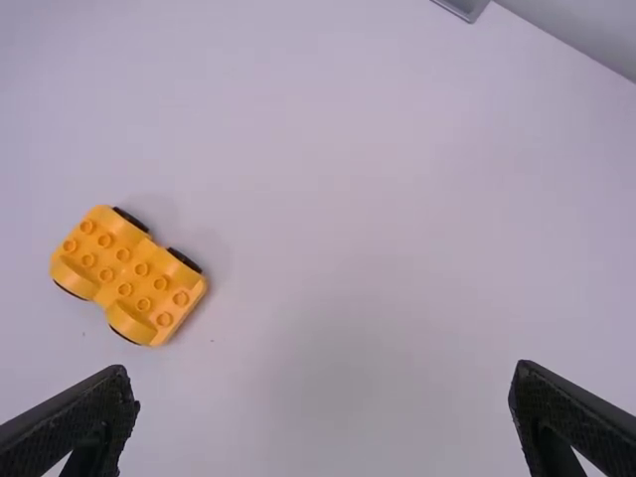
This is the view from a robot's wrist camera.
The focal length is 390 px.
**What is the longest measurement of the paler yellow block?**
95 millimetres.

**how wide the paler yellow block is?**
Around 51 millimetres across.

